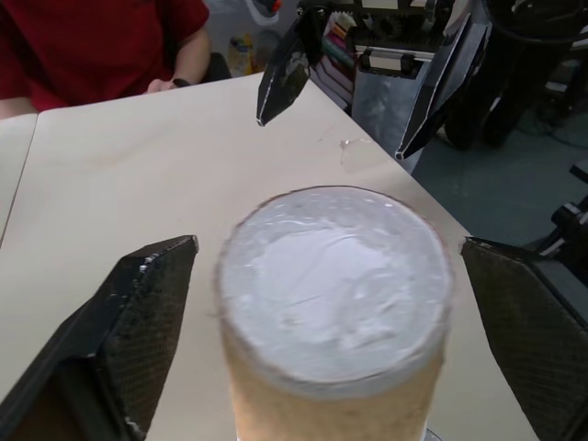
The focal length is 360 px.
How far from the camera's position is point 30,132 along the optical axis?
468 mm

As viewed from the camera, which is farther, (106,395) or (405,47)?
(405,47)

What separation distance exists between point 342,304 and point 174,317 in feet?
0.124

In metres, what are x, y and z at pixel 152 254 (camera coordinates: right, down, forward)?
(-0.030, 0.007, 0.076)

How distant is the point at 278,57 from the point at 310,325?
0.496 feet

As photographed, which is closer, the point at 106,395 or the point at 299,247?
the point at 106,395

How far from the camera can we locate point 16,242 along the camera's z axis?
312 mm

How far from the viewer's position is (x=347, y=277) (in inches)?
3.13

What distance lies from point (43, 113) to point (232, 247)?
61.3 centimetres

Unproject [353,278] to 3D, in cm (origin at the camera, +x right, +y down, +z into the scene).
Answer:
(1.3, 1.2, 7.9)

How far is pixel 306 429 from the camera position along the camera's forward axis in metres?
0.073

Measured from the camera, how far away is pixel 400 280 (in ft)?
0.251

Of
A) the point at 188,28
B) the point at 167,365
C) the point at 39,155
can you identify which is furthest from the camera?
the point at 188,28

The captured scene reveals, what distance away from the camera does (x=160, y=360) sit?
7.3 centimetres

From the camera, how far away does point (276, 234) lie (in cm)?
8.8

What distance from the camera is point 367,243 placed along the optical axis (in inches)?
3.32

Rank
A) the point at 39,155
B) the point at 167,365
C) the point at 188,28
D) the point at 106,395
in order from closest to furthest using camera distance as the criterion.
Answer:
1. the point at 106,395
2. the point at 167,365
3. the point at 39,155
4. the point at 188,28

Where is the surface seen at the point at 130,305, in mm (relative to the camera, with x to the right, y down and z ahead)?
(-28, 14, 62)

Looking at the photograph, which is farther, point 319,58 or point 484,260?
point 319,58

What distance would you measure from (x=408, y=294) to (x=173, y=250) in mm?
53

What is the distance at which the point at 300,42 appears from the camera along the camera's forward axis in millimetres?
189

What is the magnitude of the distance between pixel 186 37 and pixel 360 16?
0.737m
